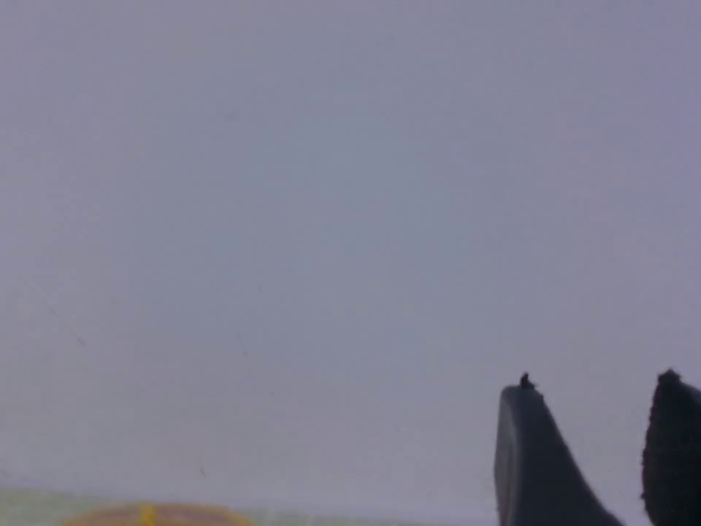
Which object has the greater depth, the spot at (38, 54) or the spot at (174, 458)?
the spot at (174, 458)
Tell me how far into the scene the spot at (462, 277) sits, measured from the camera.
49.1 cm
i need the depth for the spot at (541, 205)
47.8 cm
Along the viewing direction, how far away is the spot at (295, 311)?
49.9 cm
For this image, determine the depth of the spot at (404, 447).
52.4 cm
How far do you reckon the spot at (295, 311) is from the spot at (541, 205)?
19.5 cm
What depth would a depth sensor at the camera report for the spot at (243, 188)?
47.7 cm
